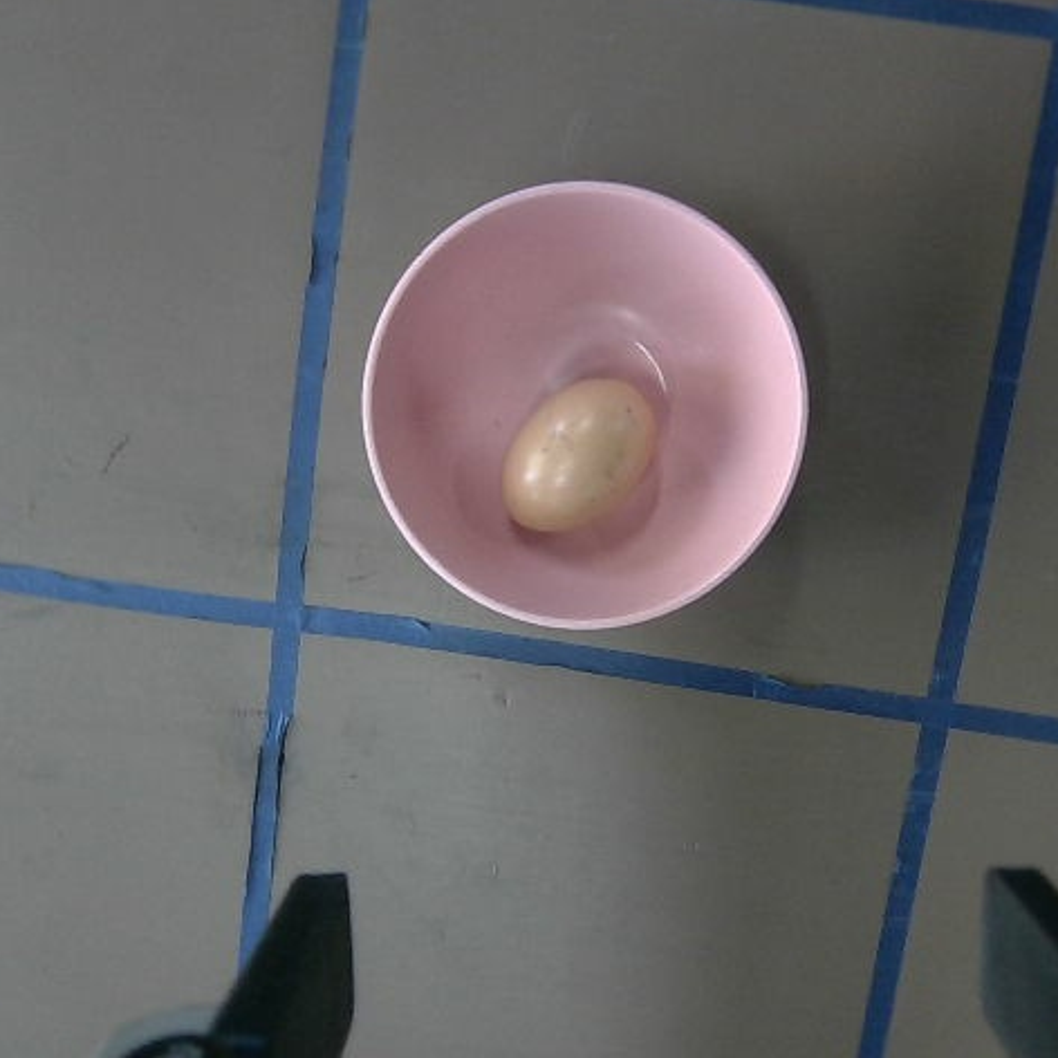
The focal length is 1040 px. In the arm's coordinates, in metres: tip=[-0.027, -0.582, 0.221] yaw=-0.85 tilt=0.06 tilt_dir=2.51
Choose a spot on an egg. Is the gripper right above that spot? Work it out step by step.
Egg: at (577, 462)
Going straight down, the gripper lands at: (651, 610)
Gap right in the picture ≈ -0.024 m
Gap up in the picture ≈ 0.056 m
Picture right, in the arm's axes = (cos(yaw), sin(yaw)) = (cos(-0.85), sin(-0.85)) = (0.660, -0.751)
Picture up, in the arm's axes = (-sin(yaw), cos(yaw)) = (0.751, 0.660)
Move = gap right * picture right + gap up * picture up = -0.024 * (0.660, -0.751) + 0.056 * (0.751, 0.660) = (0.026, 0.055) m
Target = tip + move = (-0.027, -0.582) + (0.026, 0.055) = (-0.001, -0.527) m
Length of the move = sqrt(0.026^2 + 0.055^2) = 0.061 m
Lined up (within 0.02 m)? 0.061 >= 0.02, so no
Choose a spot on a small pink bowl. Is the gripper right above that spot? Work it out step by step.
Small pink bowl: at (557, 285)
Going straight down, the gripper lands at: (651, 610)
Gap right in the picture ≈ -0.031 m
Gap up in the picture ≈ 0.114 m
Picture right, in the arm's axes = (cos(yaw), sin(yaw)) = (cos(-0.85), sin(-0.85)) = (0.660, -0.751)
Picture up, in the arm's axes = (-sin(yaw), cos(yaw)) = (0.751, 0.660)
Move = gap right * picture right + gap up * picture up = -0.031 * (0.660, -0.751) + 0.114 * (0.751, 0.660) = (0.065, 0.099) m
Target = tip + move = (-0.027, -0.582) + (0.065, 0.099) = (0.038, -0.483) m
Length of the move = sqrt(0.065^2 + 0.099^2) = 0.118 m
Lined up (within 0.02 m)? 0.118 >= 0.02, so no
